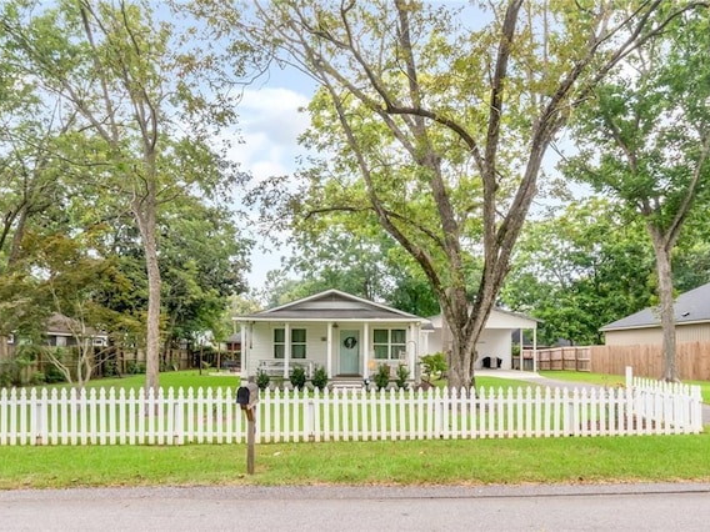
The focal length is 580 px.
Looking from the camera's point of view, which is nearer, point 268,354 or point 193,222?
point 268,354

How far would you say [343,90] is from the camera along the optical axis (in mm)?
12002

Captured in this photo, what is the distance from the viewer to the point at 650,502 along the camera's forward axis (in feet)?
18.3

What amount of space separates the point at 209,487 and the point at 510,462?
350 centimetres

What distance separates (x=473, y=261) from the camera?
2252 cm

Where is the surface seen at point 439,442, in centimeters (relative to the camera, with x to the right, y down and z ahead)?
(122, 255, 834)

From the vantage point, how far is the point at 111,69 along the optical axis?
1181 centimetres

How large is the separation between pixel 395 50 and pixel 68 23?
7.33 meters

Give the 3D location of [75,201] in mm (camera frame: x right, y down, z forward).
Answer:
(-8566, -1976, 17857)

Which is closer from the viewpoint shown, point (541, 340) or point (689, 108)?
point (689, 108)

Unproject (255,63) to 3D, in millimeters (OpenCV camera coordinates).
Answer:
(-1766, -3614, 10328)

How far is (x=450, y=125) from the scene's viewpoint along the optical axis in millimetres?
9939

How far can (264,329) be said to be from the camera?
69.7ft

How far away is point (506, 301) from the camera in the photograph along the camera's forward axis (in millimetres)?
39473

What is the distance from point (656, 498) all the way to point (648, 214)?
49.0 feet

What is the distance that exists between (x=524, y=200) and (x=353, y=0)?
4.51 meters

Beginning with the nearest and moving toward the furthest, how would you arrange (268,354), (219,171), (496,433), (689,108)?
(496,433) < (219,171) < (689,108) < (268,354)

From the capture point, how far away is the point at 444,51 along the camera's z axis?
9.98 meters

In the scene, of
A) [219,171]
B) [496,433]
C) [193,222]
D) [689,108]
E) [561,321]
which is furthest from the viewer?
[561,321]

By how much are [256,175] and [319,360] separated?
10.8m

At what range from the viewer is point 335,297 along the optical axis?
22.1m

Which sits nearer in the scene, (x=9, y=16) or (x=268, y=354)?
(x=9, y=16)

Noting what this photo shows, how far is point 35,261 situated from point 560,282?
3371 centimetres
